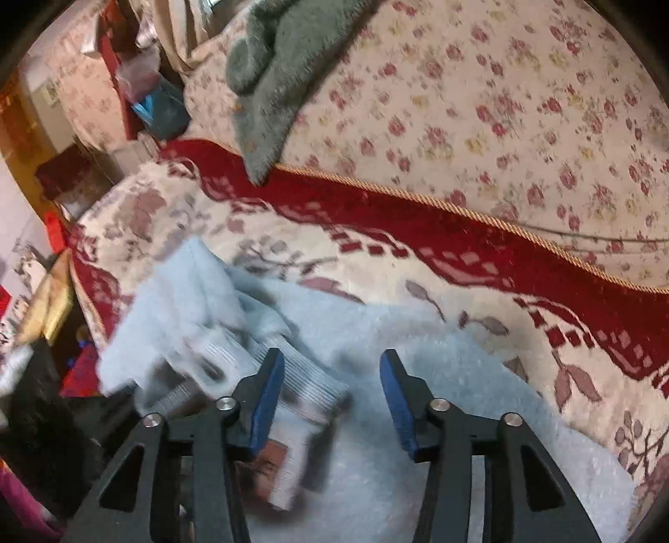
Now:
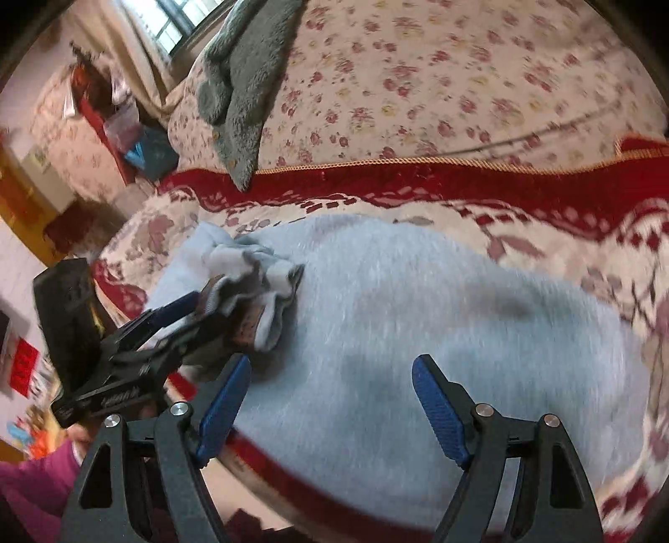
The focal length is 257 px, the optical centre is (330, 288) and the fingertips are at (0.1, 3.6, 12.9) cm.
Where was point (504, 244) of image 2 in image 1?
[570, 380]
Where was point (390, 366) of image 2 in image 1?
out of view
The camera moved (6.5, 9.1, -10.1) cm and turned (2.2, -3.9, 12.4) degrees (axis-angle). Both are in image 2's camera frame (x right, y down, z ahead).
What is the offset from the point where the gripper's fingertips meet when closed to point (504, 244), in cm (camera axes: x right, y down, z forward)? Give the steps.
In image 1: (570, 380)
Lens distortion: too large to triangulate
Depth: about 23.5 cm
Right of the camera: about 19.3 cm
Down from the camera: about -4.8 cm
Offset = (right, down, depth) - fingertips = (19.3, -4.8, 23.5) - (0.1, 3.6, 12.9) = (19.2, -8.4, 10.6) cm
Between the fingers? no
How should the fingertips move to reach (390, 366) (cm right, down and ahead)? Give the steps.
In image 1: out of view, so can't triangulate
Depth: about 16.4 cm
Right of the camera: about 4.0 cm
Down from the camera: about 5.3 cm
Offset = (right, down, depth) - fingertips = (4.0, 5.3, 16.4) - (0.1, 3.6, 12.9) = (3.9, 1.7, 3.5) cm
Between the fingers? no
